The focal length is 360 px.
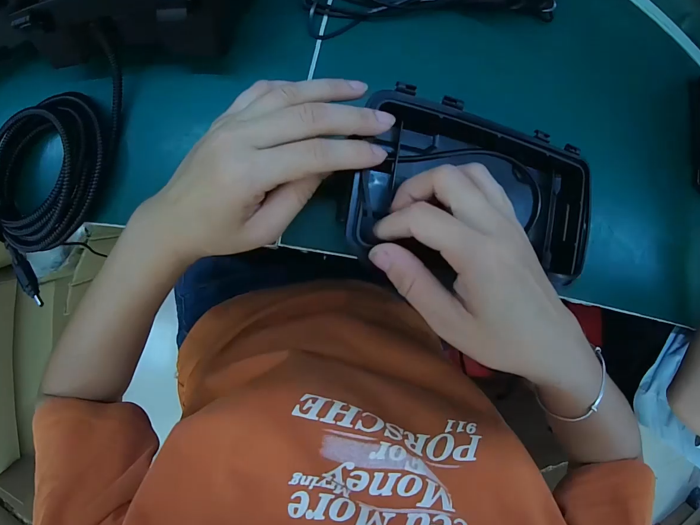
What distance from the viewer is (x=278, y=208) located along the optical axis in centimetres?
19.9

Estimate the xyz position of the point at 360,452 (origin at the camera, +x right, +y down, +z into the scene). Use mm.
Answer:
(6, 104, 181)

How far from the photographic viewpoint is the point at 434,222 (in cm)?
18.0

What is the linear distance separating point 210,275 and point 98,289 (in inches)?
7.89

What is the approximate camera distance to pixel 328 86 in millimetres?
189

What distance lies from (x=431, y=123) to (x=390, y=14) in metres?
0.108

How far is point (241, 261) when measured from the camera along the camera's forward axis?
1.331 feet

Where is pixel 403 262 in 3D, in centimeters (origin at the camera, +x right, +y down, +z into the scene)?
(2.8, 0.0, 19.1)

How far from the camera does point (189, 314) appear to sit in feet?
1.379

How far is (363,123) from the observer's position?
184mm

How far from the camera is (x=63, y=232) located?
8.41 inches

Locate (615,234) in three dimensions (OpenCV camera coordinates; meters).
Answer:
(0.272, -0.036, 0.300)

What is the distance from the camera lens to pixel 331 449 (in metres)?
0.179

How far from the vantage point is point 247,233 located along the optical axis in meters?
0.197
